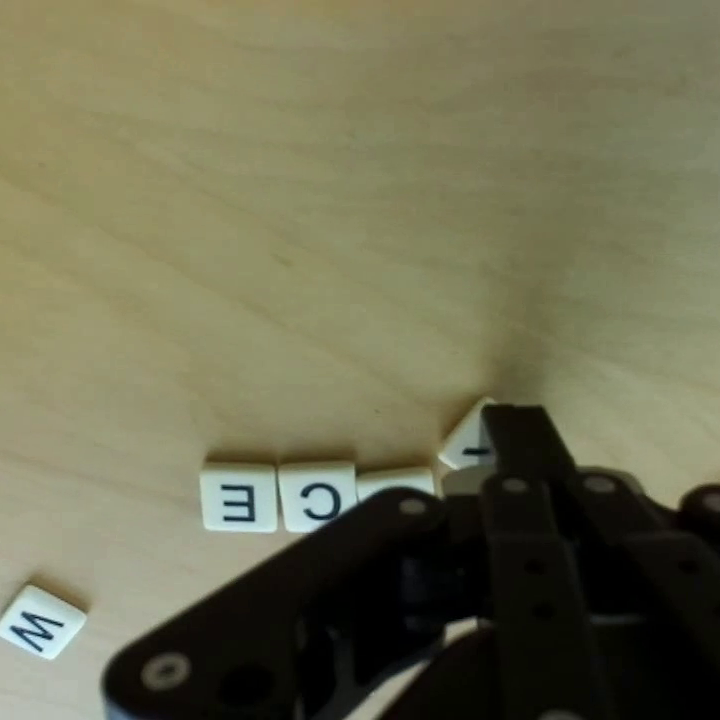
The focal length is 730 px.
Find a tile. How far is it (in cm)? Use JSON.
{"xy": [237, 483], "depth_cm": 17.8}
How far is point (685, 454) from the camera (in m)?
0.178
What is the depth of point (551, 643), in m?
0.082
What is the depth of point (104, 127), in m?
0.145
